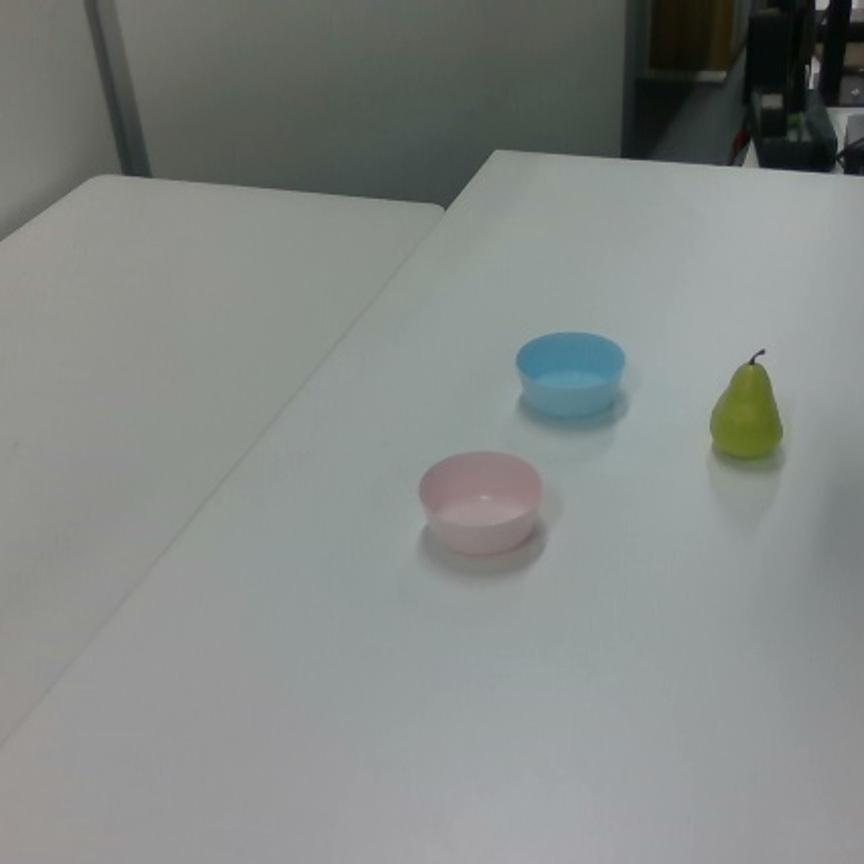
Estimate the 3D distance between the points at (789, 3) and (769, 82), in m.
0.067
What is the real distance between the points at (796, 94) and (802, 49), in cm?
4.2
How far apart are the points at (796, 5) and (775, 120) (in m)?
0.095
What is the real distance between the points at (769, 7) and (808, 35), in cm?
7.0
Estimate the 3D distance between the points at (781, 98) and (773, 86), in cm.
2.8
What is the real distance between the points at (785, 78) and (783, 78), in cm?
1.5
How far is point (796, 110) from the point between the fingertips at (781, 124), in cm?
4.4
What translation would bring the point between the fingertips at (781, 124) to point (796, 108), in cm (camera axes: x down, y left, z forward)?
-2.3, -2.2, 3.1
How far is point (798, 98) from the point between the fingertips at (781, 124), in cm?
4.6
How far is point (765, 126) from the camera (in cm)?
102.6
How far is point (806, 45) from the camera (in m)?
1.062
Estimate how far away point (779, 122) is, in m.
1.025
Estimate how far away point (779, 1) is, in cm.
99.3
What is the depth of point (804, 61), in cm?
108.2
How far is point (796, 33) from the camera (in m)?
1.009
